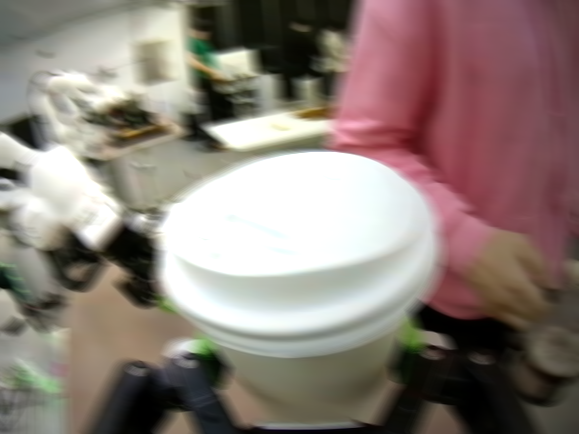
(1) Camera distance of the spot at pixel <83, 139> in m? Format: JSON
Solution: {"estimate_m": 2.41}
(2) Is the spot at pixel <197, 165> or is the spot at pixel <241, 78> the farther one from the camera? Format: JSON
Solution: {"estimate": "spot at pixel <241, 78>"}
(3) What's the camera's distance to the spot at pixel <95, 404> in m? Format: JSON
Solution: {"estimate_m": 0.45}
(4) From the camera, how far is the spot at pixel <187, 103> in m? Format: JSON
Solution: {"estimate_m": 5.44}
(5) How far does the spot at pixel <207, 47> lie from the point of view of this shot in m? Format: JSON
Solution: {"estimate_m": 3.67}
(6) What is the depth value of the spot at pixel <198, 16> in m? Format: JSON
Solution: {"estimate_m": 4.95}
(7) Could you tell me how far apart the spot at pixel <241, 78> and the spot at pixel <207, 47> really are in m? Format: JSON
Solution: {"estimate_m": 1.22}
